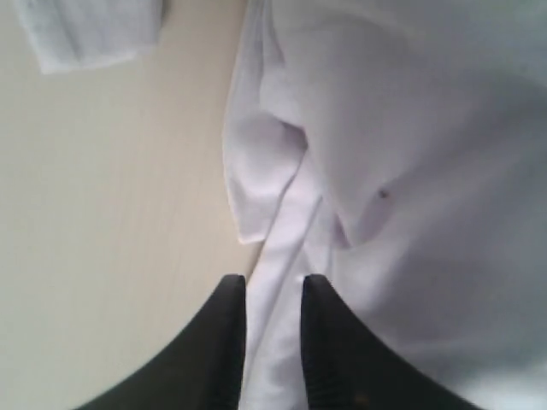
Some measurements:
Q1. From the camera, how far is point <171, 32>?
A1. 5.9 inches

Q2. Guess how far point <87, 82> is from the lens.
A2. 5.8 inches

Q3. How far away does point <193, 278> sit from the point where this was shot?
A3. 5.9 inches

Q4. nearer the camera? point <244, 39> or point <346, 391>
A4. point <346, 391>

